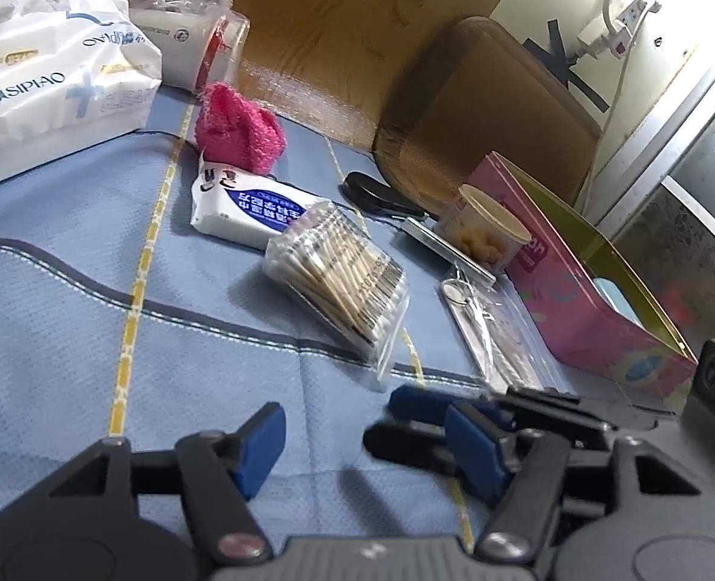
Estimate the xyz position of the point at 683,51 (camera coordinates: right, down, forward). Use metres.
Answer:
(0.607, -0.462, 0.588)

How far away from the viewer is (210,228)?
0.235 meters

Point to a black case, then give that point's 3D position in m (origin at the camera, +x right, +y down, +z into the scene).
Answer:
[374, 192], at (0.015, -0.084, 0.382)

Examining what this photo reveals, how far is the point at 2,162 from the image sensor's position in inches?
6.35

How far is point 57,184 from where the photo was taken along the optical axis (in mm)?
194

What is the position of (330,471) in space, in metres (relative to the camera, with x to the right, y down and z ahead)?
(-0.011, 0.074, 0.173)

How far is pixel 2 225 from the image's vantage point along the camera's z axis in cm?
15.4

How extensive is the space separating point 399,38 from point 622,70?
41.4cm

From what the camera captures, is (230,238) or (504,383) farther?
(504,383)

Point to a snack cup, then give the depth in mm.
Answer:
[489, 228], 390 mm

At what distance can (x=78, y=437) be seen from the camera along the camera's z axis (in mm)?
122

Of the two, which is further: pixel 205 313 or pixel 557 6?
pixel 557 6

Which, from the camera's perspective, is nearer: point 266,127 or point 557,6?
point 266,127

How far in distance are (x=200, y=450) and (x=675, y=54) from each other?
931mm

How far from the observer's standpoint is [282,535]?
141 millimetres

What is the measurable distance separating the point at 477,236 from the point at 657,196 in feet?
1.850

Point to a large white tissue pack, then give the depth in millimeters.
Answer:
(32, 75), 162 millimeters

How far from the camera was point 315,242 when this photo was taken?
23.1 cm

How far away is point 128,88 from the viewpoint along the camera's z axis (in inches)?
9.17

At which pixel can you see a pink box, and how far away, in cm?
(585, 279), 36.6 cm

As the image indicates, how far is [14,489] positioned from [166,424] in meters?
0.063

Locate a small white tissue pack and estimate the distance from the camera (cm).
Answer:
(249,209), 25.5 cm
